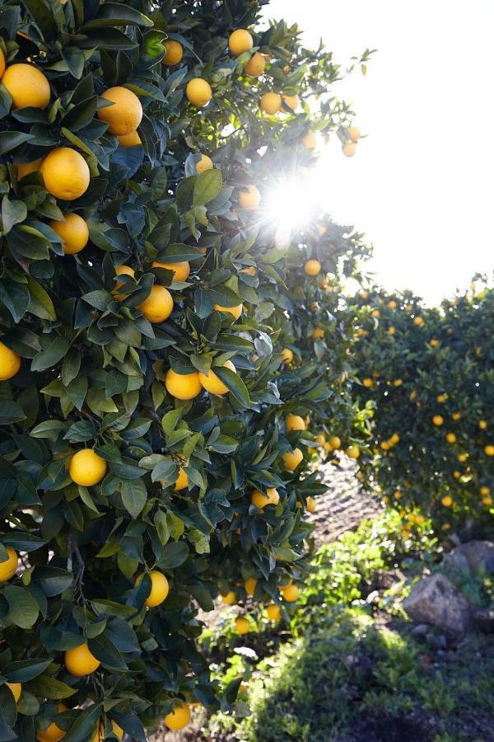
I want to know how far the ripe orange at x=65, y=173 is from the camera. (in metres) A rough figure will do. 1.05 metres.
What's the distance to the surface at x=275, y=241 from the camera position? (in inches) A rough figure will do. 59 inches.
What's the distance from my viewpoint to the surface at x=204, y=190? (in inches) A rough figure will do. 47 inches.
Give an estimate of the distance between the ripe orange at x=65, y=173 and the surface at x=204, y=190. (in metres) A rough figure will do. 0.24 metres.
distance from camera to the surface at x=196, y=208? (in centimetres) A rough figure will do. 117 centimetres.
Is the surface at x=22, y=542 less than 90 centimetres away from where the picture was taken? No.
